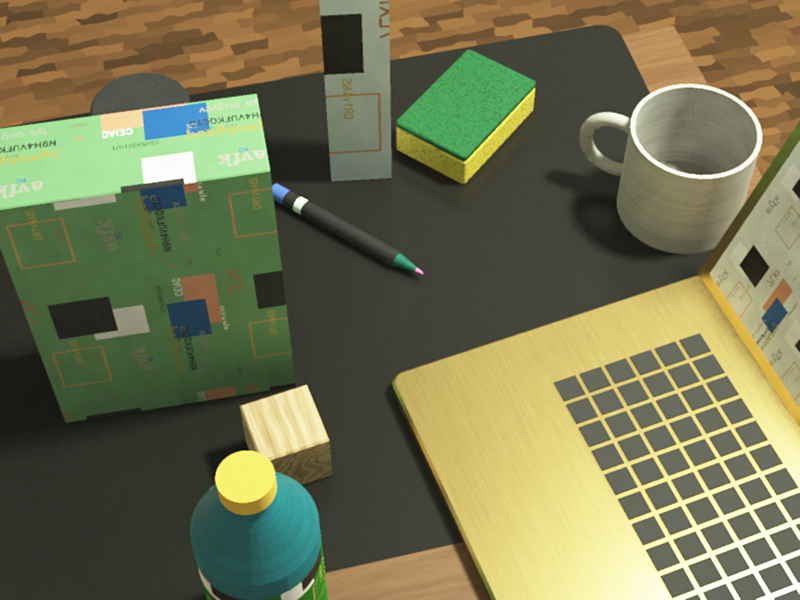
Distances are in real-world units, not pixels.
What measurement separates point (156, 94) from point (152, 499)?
289mm

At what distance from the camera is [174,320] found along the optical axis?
2.824ft

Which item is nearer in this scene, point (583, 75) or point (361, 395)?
point (361, 395)

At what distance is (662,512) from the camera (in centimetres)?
87.0

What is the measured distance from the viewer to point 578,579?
844 mm

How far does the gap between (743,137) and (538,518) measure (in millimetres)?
330

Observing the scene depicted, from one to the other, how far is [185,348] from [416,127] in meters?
0.273

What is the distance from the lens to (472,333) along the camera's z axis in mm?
970

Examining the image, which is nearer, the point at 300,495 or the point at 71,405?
the point at 300,495

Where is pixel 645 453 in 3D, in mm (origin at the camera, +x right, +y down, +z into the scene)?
(159, 99, 896)

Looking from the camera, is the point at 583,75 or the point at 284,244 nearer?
the point at 284,244

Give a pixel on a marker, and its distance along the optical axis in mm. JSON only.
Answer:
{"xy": [342, 228], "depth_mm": 1014}

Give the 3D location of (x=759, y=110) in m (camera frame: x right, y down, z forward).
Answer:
(0.569, -0.300, 2.189)

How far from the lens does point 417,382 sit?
93.2 cm

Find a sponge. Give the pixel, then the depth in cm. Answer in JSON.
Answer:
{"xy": [465, 115], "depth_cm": 105.4}

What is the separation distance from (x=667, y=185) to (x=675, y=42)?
0.234 m

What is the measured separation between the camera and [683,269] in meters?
1.004

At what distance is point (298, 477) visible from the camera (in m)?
0.888

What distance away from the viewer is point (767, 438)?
0.903 metres
